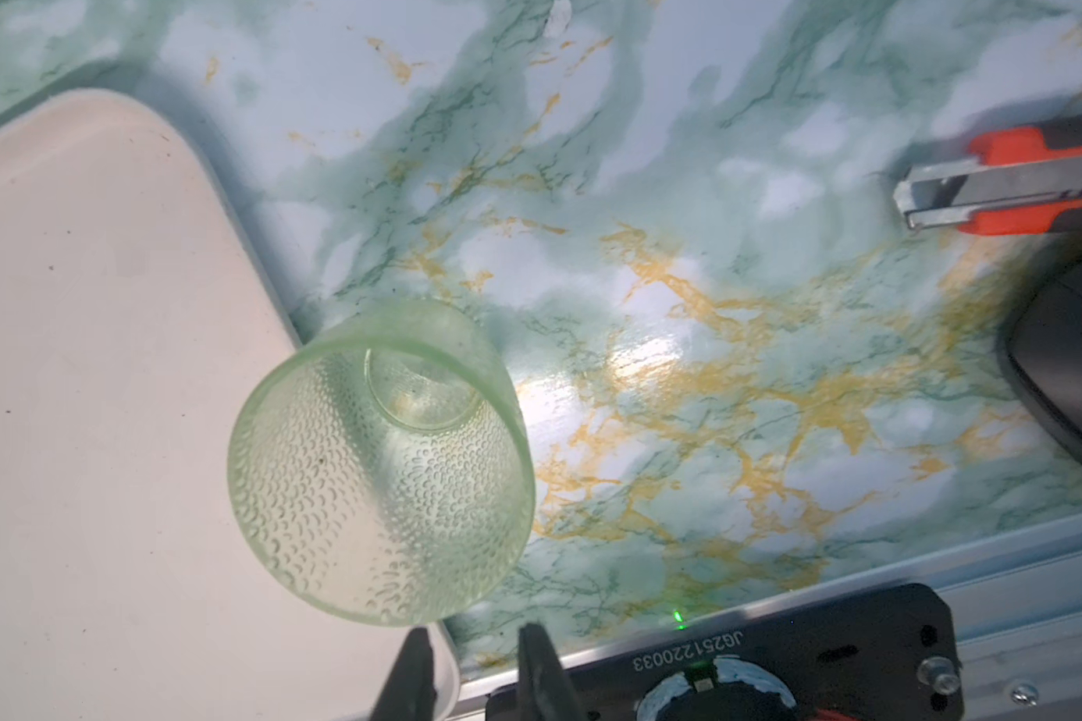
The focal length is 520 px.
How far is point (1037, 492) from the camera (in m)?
0.199
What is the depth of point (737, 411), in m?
0.195
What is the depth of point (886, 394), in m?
0.190
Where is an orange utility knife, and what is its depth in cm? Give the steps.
Position in the image: (1061, 175)
Opposite edges: (1034, 125), (1047, 231)
Span in pixels = √((1047 − 1034)² + (231 − 125)²) = 107 px
True span ≈ 3.0 cm
Distance = focal length × true span ÷ span in pixels = 520 × 3.0 ÷ 107 = 14.6 cm
